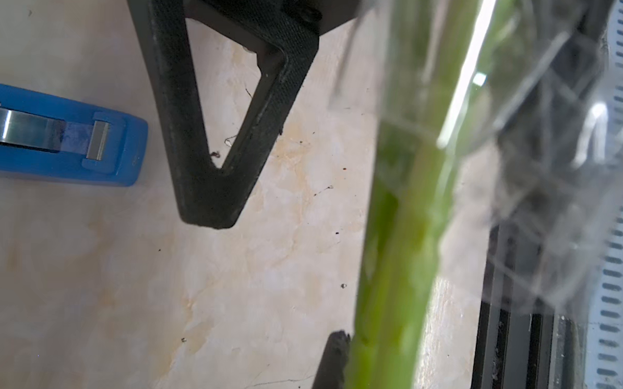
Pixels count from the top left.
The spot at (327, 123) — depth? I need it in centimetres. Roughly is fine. approximately 30 cm
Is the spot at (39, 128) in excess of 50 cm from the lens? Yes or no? no
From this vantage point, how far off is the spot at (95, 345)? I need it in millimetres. approximately 289 mm
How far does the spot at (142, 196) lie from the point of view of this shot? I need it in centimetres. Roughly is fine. approximately 30 cm
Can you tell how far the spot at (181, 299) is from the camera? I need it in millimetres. approximately 291 mm
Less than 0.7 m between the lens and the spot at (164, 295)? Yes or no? yes
